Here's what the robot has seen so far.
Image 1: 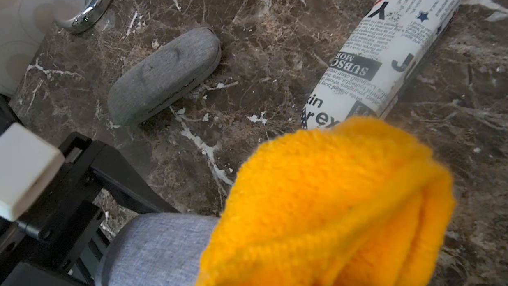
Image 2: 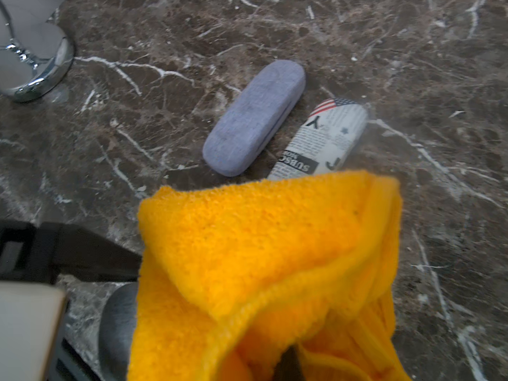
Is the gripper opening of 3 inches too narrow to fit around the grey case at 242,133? no
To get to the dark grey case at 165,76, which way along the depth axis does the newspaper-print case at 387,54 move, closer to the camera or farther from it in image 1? farther
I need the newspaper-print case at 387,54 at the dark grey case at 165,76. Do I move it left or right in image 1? left
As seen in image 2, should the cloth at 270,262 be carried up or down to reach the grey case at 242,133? up
